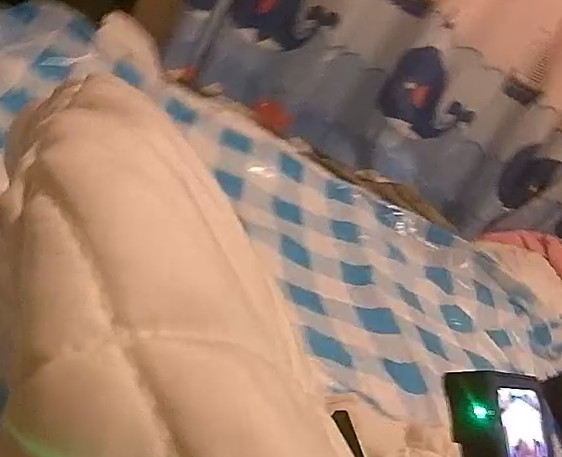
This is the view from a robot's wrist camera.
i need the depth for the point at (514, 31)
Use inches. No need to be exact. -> About 46in
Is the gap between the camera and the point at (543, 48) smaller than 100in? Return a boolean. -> True
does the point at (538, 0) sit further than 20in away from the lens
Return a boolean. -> True
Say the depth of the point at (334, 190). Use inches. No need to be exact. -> About 38in
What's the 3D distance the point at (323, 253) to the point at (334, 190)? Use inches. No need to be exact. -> About 8in
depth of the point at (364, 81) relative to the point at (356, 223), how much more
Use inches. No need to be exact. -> About 11in
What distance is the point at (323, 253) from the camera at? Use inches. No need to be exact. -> About 31in
